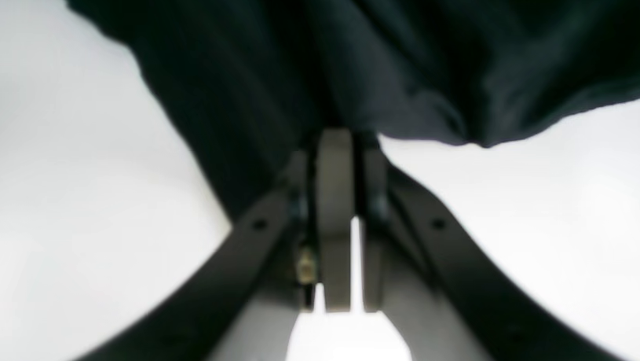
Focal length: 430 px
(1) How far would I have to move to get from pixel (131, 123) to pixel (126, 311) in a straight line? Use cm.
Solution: about 9.2 centimetres
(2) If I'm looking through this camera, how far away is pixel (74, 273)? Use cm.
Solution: about 22.3 centimetres
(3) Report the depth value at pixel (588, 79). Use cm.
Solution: about 15.8 centimetres
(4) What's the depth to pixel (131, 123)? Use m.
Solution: about 0.220 metres
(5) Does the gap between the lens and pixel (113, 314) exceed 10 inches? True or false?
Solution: false
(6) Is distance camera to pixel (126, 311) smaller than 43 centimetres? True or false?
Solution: true
